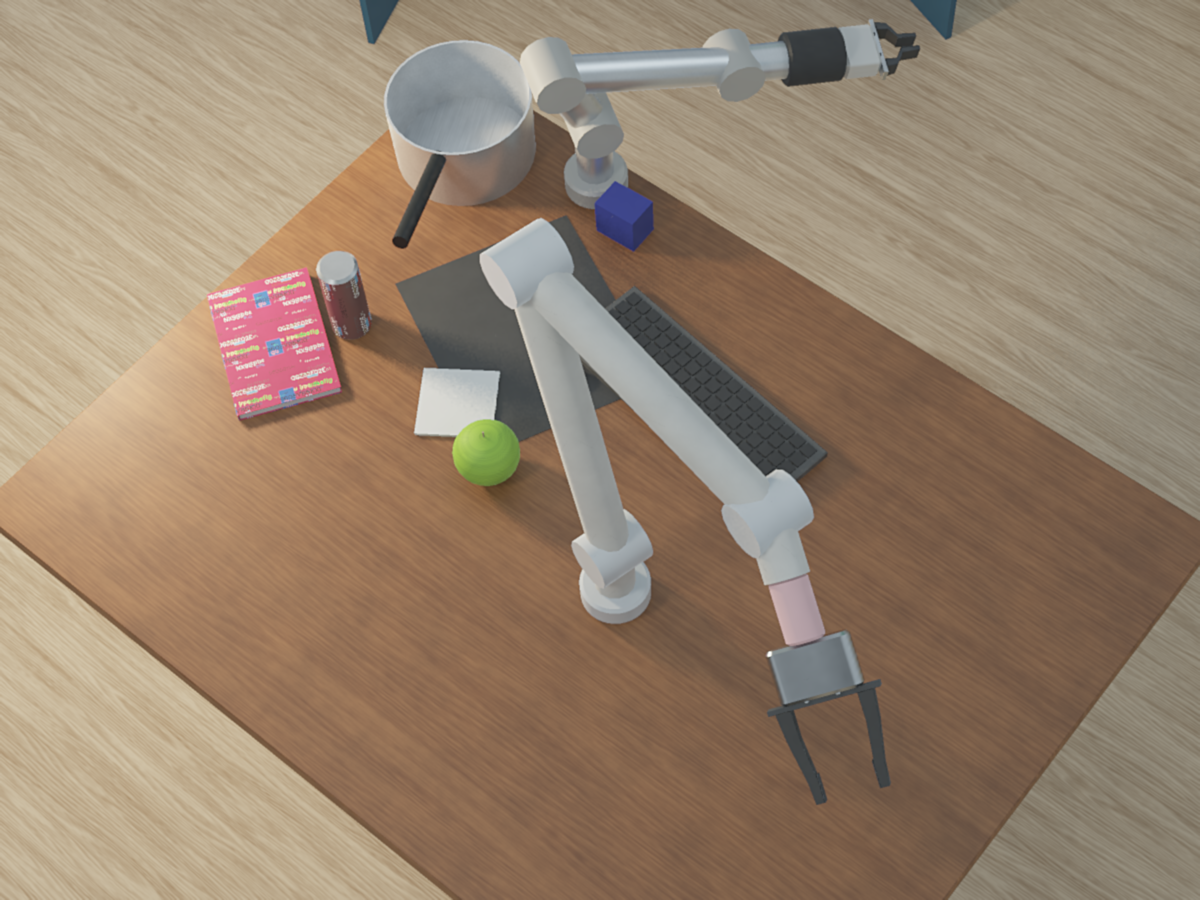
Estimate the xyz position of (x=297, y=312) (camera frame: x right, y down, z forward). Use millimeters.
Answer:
(-402, -183, 2754)

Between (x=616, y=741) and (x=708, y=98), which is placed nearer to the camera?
(x=616, y=741)

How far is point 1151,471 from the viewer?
3.567 m

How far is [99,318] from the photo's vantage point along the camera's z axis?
3.834 meters

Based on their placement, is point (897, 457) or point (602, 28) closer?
point (897, 457)

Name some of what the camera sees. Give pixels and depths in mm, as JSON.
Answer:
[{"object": "pot", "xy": [459, 118], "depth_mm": 2924}, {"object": "book", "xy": [273, 344], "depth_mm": 2729}]

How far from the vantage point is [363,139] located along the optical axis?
4024mm

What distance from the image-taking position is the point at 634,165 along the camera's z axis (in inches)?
155.92

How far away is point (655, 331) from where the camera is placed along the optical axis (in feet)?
8.880

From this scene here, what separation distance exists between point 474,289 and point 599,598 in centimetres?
51.3

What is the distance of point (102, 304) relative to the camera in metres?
3.850

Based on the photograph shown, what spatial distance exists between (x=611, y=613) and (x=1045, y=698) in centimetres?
52.1

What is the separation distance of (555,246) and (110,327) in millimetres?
1941

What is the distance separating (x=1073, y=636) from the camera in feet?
8.123

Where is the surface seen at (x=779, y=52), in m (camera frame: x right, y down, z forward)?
(0.240, -0.531, 2.770)

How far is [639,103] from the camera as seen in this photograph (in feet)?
13.250

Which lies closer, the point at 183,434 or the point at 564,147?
the point at 183,434

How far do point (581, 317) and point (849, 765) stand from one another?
0.665 meters
